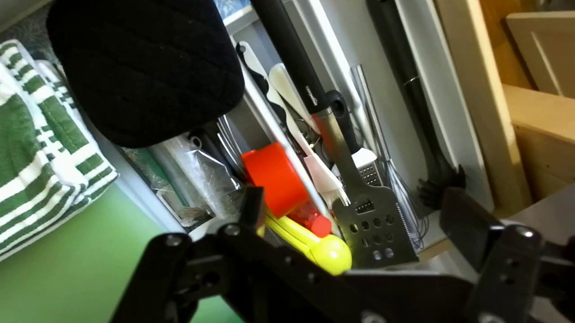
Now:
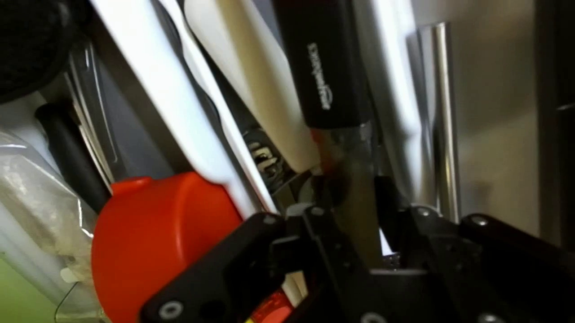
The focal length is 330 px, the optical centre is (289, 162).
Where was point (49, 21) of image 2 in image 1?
[243, 84]
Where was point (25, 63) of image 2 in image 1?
[234, 99]
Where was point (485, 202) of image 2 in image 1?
[394, 133]
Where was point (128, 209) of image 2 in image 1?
[257, 159]
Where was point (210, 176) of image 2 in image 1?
[282, 143]
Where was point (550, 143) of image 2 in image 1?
[408, 100]
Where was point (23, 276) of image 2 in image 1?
hidden
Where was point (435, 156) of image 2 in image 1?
[369, 116]
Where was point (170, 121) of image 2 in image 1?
[267, 119]
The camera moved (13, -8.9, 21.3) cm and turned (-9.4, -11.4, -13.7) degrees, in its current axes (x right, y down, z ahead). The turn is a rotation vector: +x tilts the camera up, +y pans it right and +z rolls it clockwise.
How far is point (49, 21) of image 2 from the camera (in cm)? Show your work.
Same point in image 1: (243, 84)
Lens distortion: small
With the camera's turn undone = (243, 84) rotated by (9.4, 11.4, 13.7) degrees = (335, 23)
Shift in x = 335 - 49 = 286 px
Pixels from centre = 335 - 289 = 46 px
Depth = (focal length · move right - pixels from centre · move ahead) / shift = (330 · 13 - 46 · 21.3) / 286 = (4290 - 979.8) / 286 = 3310.2 / 286 = 11.6 cm
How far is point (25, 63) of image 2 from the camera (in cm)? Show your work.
Same point in image 1: (234, 99)
Lens distortion: small
With the camera's turn undone = (234, 99) rotated by (9.4, 11.4, 13.7) degrees = (322, 38)
Shift in x = 322 - 25 = 297 px
Pixels from centre = 322 - 289 = 33 px
Depth = (focal length · move right - pixels from centre · move ahead) / shift = (330 · 13 - 33 · 21.3) / 297 = (4290 - 702.9) / 297 = 3587.1 / 297 = 12.1 cm
